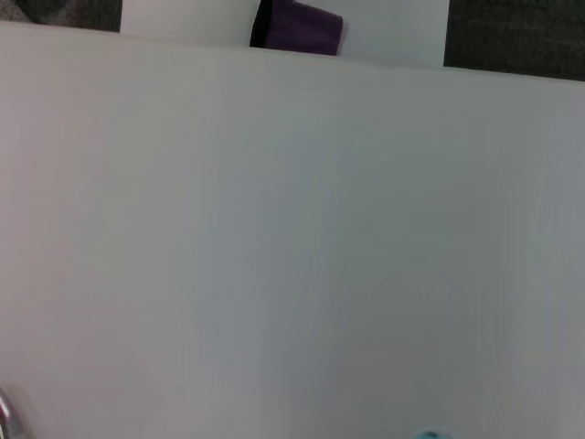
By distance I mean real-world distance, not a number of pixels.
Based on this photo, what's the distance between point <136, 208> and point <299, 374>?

0.08 meters.

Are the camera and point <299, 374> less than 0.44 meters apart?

Yes.

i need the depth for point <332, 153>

0.18 meters.

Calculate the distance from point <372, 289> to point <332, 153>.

0.05 meters.

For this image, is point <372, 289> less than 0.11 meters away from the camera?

No.

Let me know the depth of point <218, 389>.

0.18 meters.

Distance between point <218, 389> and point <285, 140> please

0.08 meters.

